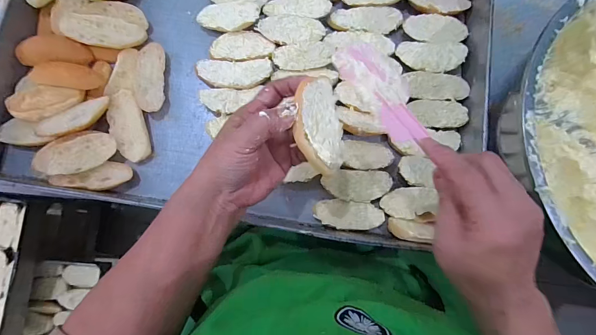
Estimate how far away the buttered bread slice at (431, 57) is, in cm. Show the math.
Opposite edges: (395, 54), (466, 56)
Physical size ≈ 9.8 cm
Size in pixels = sqrt((466 - 395)^2 + (56 - 54)^2) = 71 px
Focal length ≈ 310 px
Distance from the camera = focal length * physical size / size in pixels = 310 * 9.8 / 71 = 42.8 cm
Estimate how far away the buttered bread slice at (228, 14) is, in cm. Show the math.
Opposite edges: (195, 20), (260, 12)
Physical size ≈ 8.9 cm
Size in pixels = sqrt((260 - 195)^2 + (20 - 12)^2) = 65 px
Distance from the camera = focal length * physical size / size in pixels = 310 * 8.9 / 65 = 42.4 cm
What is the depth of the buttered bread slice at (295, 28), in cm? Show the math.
Opposite edges: (255, 30), (326, 30)
Physical size ≈ 9.7 cm
Size in pixels = 326 - 255 = 71 px
Distance from the camera = focal length * physical size / size in pixels = 310 * 9.7 / 71 = 42.4 cm
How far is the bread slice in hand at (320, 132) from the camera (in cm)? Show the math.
Opposite edges: (319, 77), (319, 173)
Physical size ≈ 8.0 cm
Size in pixels = 173 - 77 = 96 px
Distance from the camera = focal length * physical size / size in pixels = 310 * 8.0 / 96 = 25.8 cm
